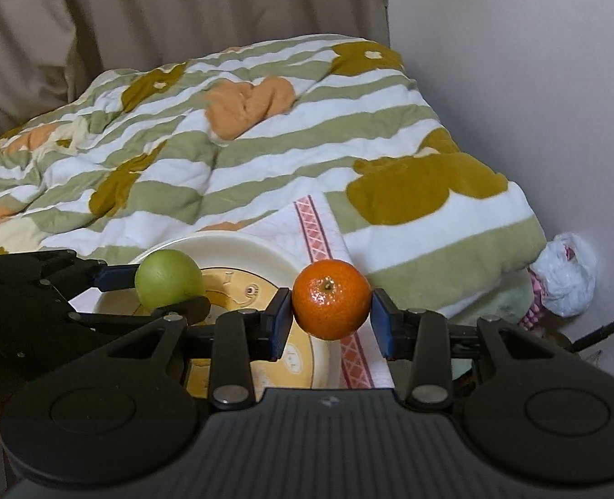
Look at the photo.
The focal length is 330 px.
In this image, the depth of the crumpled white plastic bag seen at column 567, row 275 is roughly 491 millimeters.
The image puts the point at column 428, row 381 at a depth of 63 millimeters.
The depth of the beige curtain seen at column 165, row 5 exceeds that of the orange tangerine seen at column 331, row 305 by 779 millimeters.
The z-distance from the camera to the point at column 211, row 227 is 524 millimeters.
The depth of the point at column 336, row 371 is 198 millimeters.
